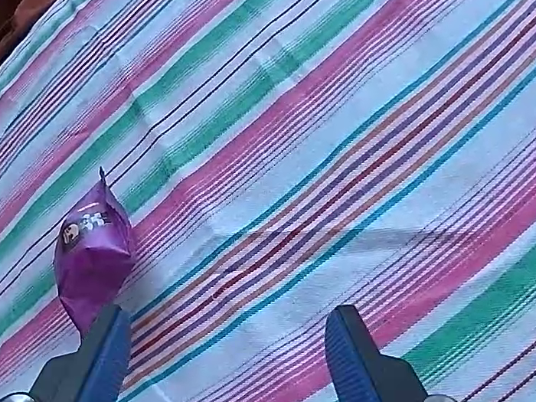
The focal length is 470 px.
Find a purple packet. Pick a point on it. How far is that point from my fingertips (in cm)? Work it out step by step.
Where the fingertips would meet: at (229, 318), depth ≈ 12.9 cm
Purple packet: at (92, 261), depth ≈ 18.8 cm
Ahead = object depth - fingertip depth = 18.8 - 12.9 = 5.9 cm
Right of the fingertips ≈ -5.6 cm
Down from the fingertips ≈ -0.6 cm
Distance = sqrt(ahead^2 + right^2 + down^2) = sqrt(5.9^2 + (-5.6)^2 + (-0.6)^2) = 8.2 cm
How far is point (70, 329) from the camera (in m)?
0.22
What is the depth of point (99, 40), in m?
0.29
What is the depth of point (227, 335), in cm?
18.0
